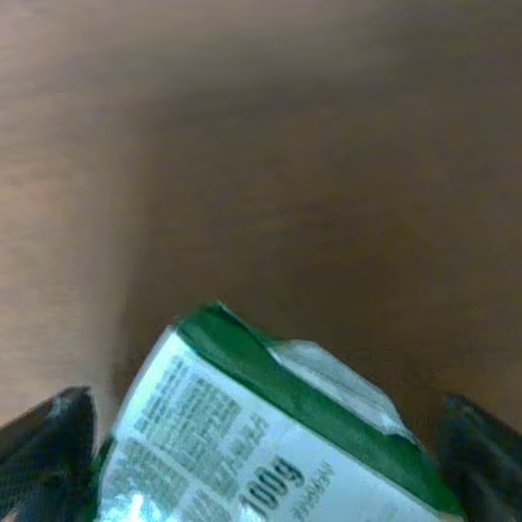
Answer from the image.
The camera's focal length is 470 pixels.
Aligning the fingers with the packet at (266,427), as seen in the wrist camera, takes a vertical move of 1.7 cm up.
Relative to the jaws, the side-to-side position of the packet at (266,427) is 0.1 cm right.
